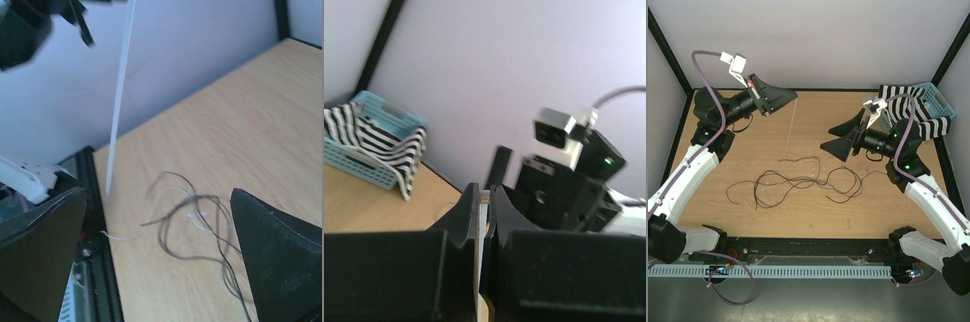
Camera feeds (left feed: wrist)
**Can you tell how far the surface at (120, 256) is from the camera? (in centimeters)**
54.0 cm

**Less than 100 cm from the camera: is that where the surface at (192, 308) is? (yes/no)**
Yes

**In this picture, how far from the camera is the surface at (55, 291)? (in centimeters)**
10.8 cm

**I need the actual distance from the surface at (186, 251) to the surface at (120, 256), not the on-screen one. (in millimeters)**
145 mm

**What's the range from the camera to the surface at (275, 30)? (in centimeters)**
85.3 cm

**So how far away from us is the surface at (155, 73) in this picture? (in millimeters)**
825 mm

